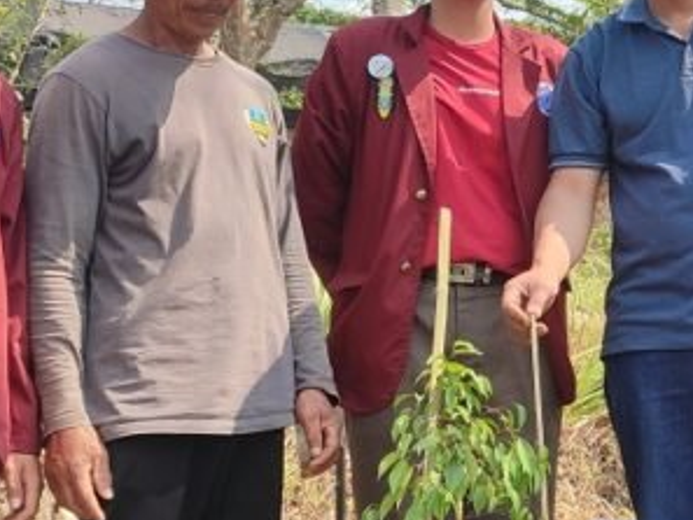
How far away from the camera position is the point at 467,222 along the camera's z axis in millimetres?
3076

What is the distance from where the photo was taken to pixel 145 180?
2862mm

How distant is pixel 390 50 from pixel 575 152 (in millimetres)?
561

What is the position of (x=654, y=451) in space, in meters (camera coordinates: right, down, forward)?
(0.67, 0.42, 2.79)

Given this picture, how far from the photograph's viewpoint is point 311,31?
31.6 meters

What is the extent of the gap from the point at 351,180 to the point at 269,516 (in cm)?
87

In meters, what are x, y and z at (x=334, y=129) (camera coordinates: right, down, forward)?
(-0.02, -0.32, 3.28)

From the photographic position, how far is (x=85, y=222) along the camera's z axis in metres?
2.83

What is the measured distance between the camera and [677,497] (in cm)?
277

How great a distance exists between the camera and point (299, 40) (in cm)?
3147

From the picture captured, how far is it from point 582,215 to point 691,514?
0.71 metres

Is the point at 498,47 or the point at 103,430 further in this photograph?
the point at 498,47

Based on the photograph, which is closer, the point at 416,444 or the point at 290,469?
the point at 416,444

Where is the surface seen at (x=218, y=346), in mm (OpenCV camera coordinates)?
(-264, 183, 2831)

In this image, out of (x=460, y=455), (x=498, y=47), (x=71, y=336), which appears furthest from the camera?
(x=498, y=47)

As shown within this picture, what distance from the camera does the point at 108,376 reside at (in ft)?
9.19

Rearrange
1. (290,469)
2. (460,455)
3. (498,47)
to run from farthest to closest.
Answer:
(290,469) > (498,47) > (460,455)

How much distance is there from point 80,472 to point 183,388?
0.27 m

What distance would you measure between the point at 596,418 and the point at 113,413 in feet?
9.83

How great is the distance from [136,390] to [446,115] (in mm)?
985

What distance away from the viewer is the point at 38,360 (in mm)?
2739

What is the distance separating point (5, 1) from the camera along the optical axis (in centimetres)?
759

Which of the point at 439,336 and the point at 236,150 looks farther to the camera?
the point at 236,150
